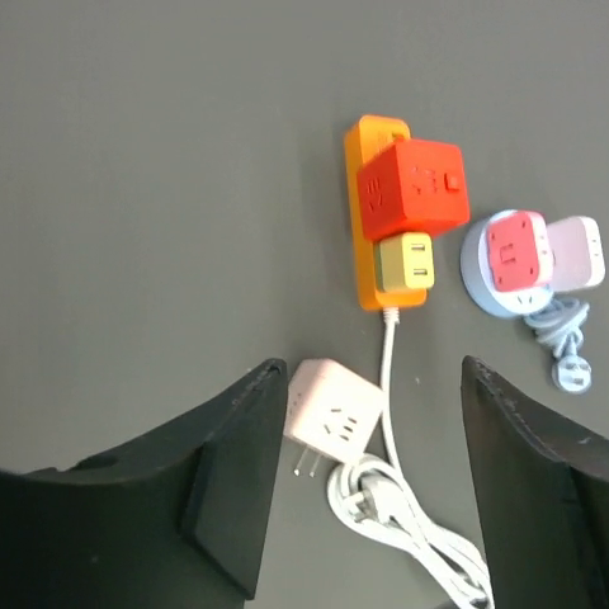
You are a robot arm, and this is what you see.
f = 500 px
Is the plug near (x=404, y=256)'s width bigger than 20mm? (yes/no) Yes.
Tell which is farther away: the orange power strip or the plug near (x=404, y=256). The orange power strip.
